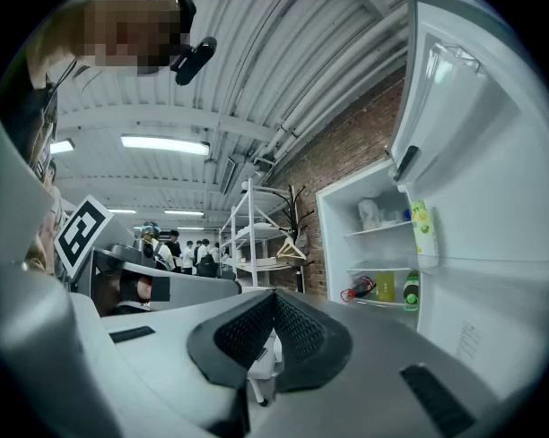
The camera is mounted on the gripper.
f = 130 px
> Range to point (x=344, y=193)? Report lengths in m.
Close to 0.679 m.
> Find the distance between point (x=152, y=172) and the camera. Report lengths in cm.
Looks like 249.2 cm.
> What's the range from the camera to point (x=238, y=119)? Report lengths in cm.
159.9 cm.
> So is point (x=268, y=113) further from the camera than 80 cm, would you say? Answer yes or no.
yes
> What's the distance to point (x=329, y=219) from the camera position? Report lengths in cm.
Point (x=329, y=219) sits about 72.1 cm away.
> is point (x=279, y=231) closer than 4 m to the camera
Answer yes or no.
yes
